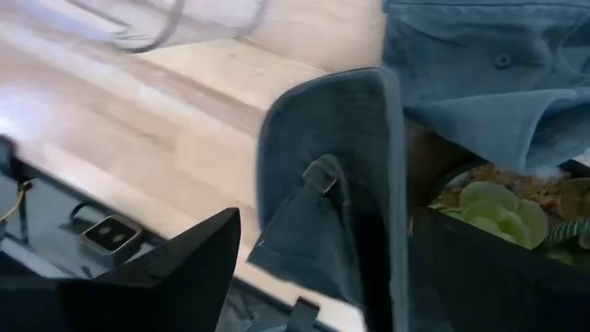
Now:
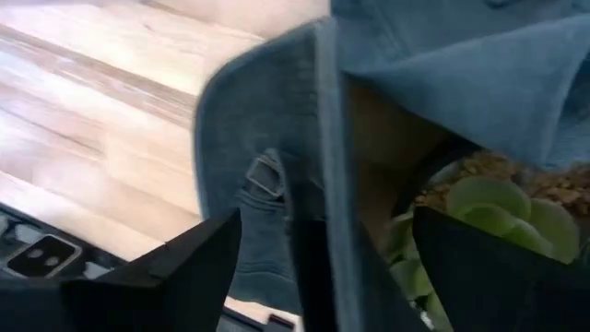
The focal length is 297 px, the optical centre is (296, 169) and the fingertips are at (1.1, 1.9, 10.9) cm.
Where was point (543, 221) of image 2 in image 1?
[526, 215]
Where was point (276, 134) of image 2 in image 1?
[327, 144]
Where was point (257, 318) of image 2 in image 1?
[286, 300]
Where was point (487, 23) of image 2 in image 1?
[493, 82]
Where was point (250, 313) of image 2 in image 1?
[281, 295]
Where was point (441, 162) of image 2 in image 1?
[457, 171]
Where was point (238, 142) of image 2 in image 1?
[295, 149]
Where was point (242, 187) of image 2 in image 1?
[297, 184]
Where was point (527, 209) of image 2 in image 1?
[515, 206]
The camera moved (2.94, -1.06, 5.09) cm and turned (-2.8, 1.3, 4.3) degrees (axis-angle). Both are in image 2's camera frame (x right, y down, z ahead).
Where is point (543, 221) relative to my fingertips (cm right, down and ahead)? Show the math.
In image 1: (526, 215)
Lens distortion: small
Without the rotation = (526, 215) rotated by (2.8, -1.3, -4.3) degrees = (517, 183)
Disparity in y = 183 − 221 = -38 px
Pixels from centre = 183 − 169 = 14 px
Depth = (focal length × move down − pixels from centre × move ahead) / disparity = (297 × (-1.06) − 14 × 5.09) / (-38) = (-314.82 − 71.26) / (-38) = -386.08 / (-38) = 10.2 cm
Right of the camera = (x − centre x) × depth / focal length = (543 − 296) × 10.2 / 297 = 8.5 cm
Down from the camera = (y − centre y) × depth / focal length = (221 − 169) × 10.2 / 297 = 1.8 cm
From the fingertips = (right, down, depth) − fingertips = (8.5, 1.8, 10.2) − (1.1, 1.9, 10.9) = (7.4, -0.1, -0.7) cm
Between the fingers? no
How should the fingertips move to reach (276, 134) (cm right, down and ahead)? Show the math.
In image 1: (327, 144)
Lens distortion: small
Without the rotation = (327, 144) rotated by (2.8, -1.3, -4.3) degrees = (318, 127)
Disparity in x = 318 − 276 = 42 px
Pixels from centre = 318 − 296 = 22 px
Depth = (focal length × move right − pixels from centre × move ahead) / disparity = (297 × 2.94 − 22 × 5.09) / 42 = (873.18 − 111.98) / 42 = 761.2 / 42 = 18.1 cm
Right of the camera = (x − centre x) × depth / focal length = (276 − 296) × 18.1 / 297 = -1.2 cm
Down from the camera = (y − centre y) × depth / focal length = (134 − 169) × 18.1 / 297 = -2.1 cm
From the fingertips = (right, down, depth) − fingertips = (-1.2, -2.1, 18.1) − (1.1, 1.9, 10.9) = (-2.3, -4.0, 7.2) cm
Between the fingers? no
